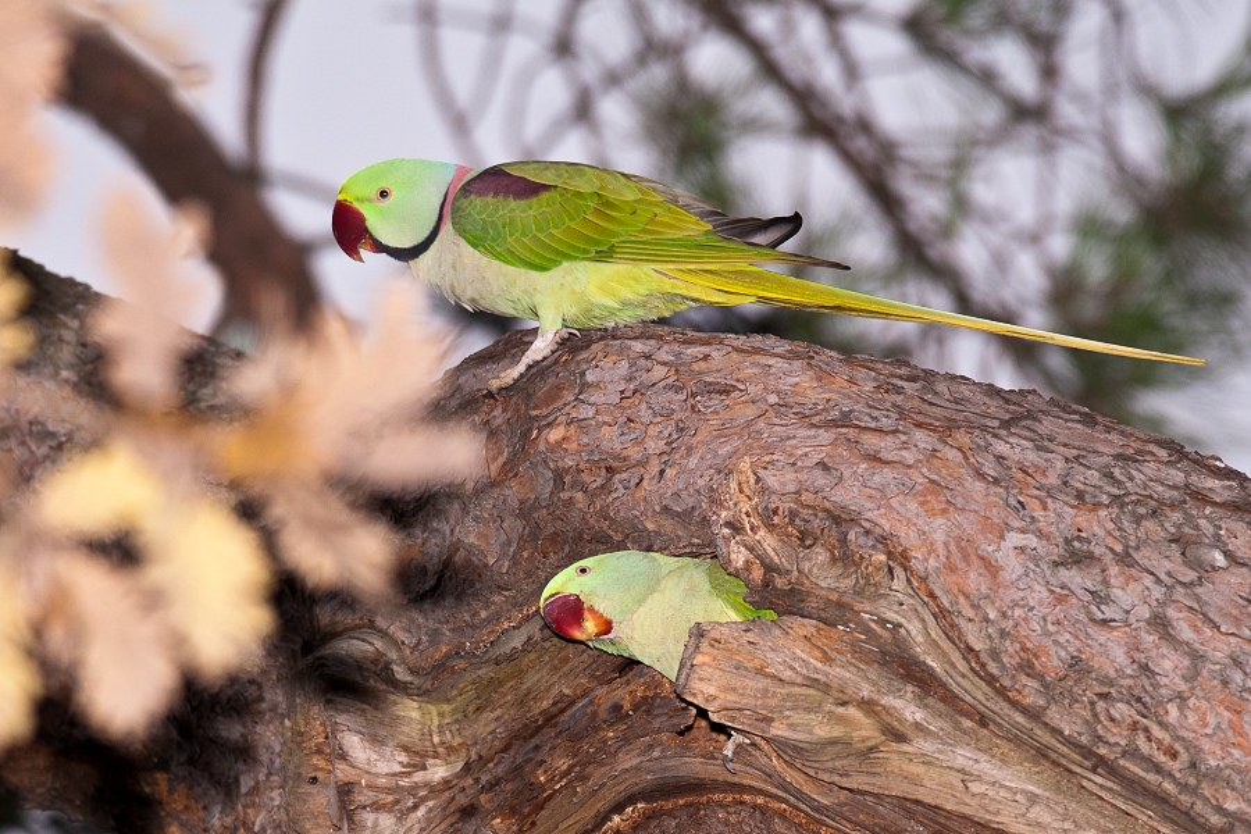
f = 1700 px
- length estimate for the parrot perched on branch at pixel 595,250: 54.0 cm
